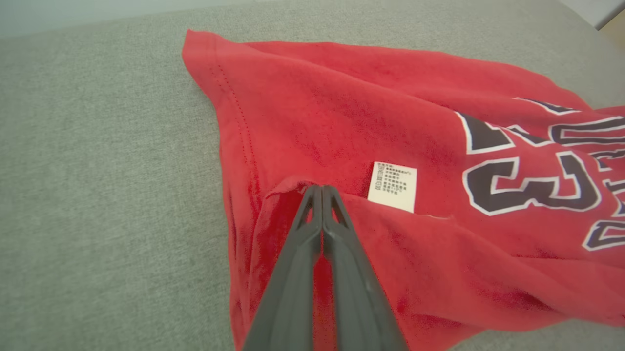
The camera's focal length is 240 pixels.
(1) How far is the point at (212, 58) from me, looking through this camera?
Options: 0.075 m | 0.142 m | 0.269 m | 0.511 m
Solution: 0.142 m
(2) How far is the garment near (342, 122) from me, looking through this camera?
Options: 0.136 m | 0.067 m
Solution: 0.136 m
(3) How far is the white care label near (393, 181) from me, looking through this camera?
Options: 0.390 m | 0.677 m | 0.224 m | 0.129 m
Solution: 0.129 m
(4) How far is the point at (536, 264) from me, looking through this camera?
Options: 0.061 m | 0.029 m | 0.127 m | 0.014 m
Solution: 0.127 m
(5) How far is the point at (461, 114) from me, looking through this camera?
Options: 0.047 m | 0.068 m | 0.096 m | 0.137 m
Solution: 0.137 m
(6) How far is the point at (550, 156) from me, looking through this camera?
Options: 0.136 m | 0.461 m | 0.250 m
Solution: 0.136 m
